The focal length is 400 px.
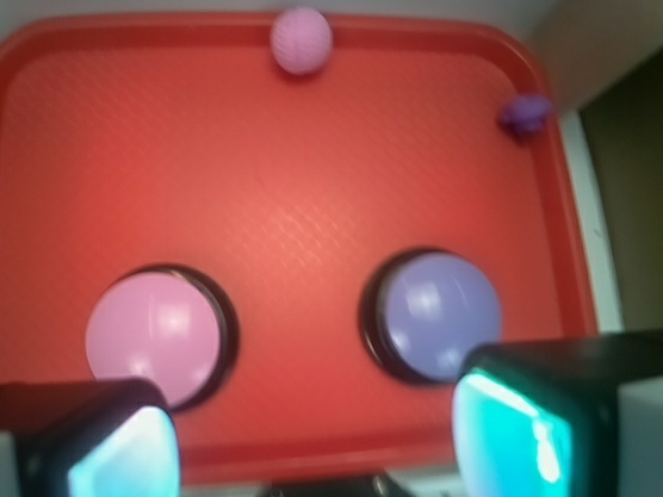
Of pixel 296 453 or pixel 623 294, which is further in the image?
pixel 623 294

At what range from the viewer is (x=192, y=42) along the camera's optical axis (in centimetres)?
27.5

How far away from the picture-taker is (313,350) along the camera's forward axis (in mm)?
246

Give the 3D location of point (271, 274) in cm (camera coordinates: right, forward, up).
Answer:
(-3.9, 25.2, -1.7)

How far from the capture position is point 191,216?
25.2 cm

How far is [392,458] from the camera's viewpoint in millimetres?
229

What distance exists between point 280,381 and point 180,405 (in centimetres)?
6.0

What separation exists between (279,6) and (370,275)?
0.664 ft

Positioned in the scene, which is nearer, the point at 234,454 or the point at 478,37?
the point at 234,454

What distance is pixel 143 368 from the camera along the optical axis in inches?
7.96

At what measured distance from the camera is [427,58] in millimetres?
304

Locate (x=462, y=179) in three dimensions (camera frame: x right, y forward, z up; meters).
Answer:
(0.094, 0.287, 0.050)

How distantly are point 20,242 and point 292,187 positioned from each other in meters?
0.18

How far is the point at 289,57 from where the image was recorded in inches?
10.33

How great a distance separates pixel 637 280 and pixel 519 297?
8.8cm

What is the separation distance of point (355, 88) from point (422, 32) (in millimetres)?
69

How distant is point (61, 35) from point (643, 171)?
1.361ft

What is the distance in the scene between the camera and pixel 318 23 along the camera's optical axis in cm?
25.9

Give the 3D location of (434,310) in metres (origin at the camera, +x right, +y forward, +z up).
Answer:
(0.060, 0.230, -0.036)

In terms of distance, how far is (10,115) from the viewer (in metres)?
0.25
